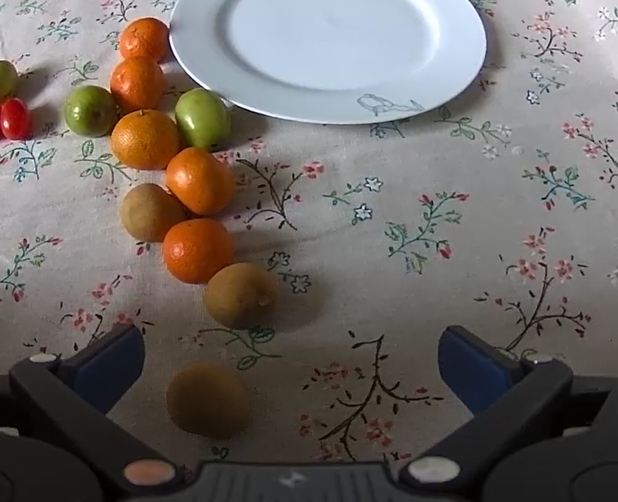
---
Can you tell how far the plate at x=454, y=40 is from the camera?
0.278 m from the camera.
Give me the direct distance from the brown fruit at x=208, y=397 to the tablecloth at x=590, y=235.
~0.199 m
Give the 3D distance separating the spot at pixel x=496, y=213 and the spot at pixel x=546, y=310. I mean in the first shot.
About 0.055 m, straight-line.
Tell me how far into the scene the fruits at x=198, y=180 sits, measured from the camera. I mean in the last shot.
Close to 0.205 m.
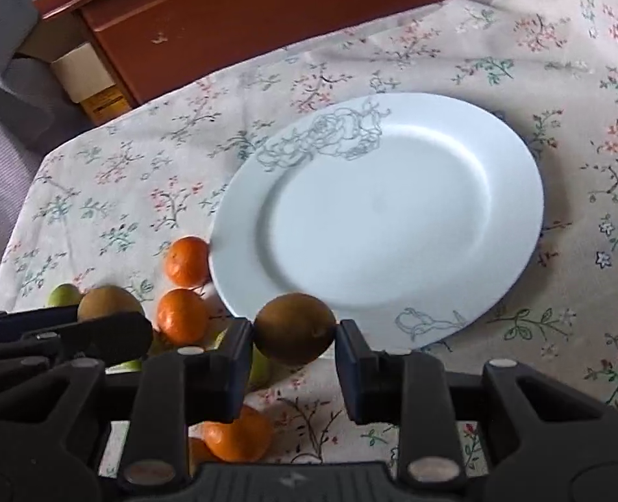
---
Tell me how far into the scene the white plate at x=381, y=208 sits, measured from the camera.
About 0.292 m from the camera.
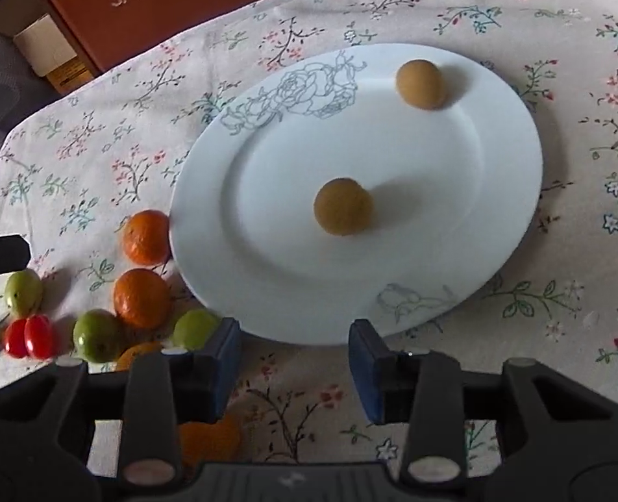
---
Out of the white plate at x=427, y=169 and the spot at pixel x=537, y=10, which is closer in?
The closer one is the white plate at x=427, y=169.
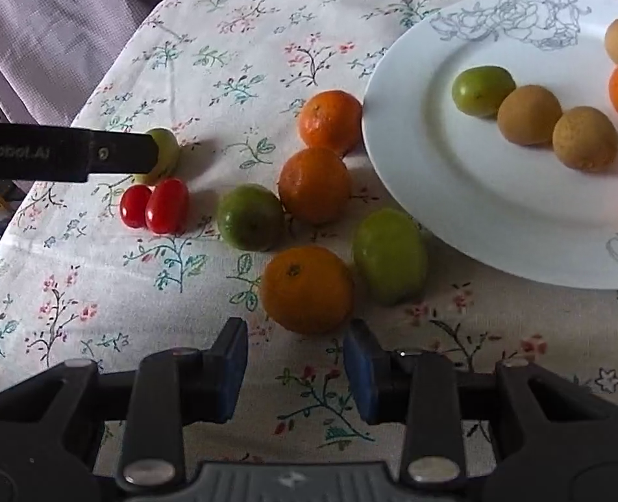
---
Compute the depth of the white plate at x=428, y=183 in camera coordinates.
0.193 m.
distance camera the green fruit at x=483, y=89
0.201 m.
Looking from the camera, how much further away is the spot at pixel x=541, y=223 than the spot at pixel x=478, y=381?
The spot at pixel x=541, y=223 is farther by 0.081 m.
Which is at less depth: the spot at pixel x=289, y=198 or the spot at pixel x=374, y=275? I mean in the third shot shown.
The nearer one is the spot at pixel x=374, y=275.
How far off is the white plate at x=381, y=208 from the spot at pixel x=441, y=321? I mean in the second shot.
Best guess: 0.093 m.
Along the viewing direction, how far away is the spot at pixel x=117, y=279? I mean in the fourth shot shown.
Somewhere near 0.236 m.
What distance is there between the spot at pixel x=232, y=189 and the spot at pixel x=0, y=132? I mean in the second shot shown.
Best guess: 0.423 m.
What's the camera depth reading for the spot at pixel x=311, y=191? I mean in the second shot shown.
0.317 m.
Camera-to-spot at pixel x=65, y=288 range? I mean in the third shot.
Roughly 0.291 m from the viewpoint.
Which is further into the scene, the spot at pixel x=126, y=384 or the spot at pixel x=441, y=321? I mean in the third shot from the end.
The spot at pixel x=441, y=321 is further.
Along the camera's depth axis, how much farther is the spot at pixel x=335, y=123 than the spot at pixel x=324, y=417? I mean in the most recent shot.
Just about 0.055 m.
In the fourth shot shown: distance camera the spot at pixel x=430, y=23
That's 0.251 m.
